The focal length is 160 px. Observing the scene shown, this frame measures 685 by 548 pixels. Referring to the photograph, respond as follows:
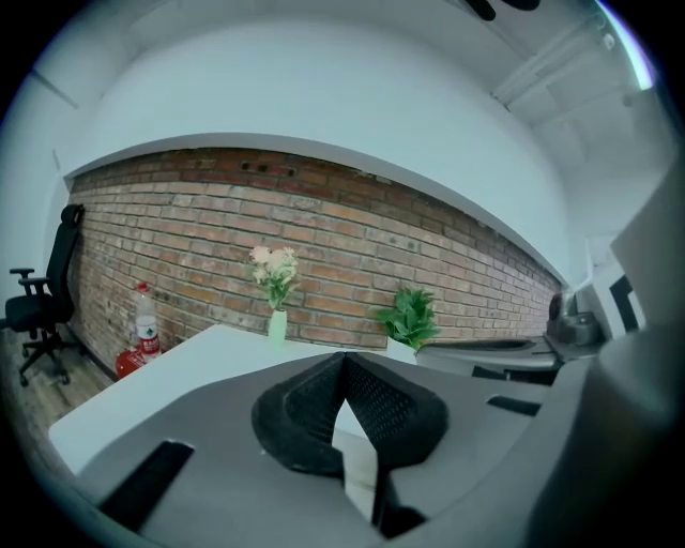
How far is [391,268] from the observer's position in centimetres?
61.0

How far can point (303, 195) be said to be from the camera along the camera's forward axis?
21.75 inches

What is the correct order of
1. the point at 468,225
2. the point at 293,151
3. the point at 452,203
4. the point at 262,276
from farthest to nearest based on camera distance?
the point at 468,225 > the point at 452,203 > the point at 293,151 > the point at 262,276

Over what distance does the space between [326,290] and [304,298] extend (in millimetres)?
84

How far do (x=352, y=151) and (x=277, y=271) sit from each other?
434 millimetres

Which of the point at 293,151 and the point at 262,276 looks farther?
the point at 293,151

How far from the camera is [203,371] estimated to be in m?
0.265

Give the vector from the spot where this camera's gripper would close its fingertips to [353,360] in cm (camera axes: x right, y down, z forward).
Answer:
(-0.1, 0.2, -1.6)

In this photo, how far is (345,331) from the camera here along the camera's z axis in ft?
1.921

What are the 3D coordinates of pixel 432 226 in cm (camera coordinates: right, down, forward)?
(39.2, -20.2, 63.9)

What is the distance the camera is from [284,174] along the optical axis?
53.7 cm

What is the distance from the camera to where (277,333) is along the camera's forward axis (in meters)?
0.472

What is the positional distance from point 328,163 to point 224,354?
2.402 feet

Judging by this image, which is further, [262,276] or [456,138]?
[456,138]

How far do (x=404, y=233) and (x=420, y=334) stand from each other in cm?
38.3

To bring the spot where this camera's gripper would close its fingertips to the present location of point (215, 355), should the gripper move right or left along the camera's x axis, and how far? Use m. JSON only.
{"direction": "left", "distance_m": 0.343}

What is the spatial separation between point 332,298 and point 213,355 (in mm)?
409

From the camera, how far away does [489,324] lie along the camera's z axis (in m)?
0.720

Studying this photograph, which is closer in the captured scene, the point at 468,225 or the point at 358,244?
the point at 358,244

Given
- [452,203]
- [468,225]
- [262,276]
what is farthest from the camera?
[468,225]

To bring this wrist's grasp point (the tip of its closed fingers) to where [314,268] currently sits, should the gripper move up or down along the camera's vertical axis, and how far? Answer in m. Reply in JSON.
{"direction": "up", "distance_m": 0.070}

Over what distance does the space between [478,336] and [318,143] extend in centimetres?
116.1

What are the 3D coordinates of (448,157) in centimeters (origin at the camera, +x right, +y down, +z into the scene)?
(42.4, -46.0, 49.8)

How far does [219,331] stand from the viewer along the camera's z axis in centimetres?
46.1

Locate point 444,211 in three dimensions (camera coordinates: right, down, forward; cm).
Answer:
(46.9, -28.3, 64.8)

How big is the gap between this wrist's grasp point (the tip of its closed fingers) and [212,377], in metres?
0.376

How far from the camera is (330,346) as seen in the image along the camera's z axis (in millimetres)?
575
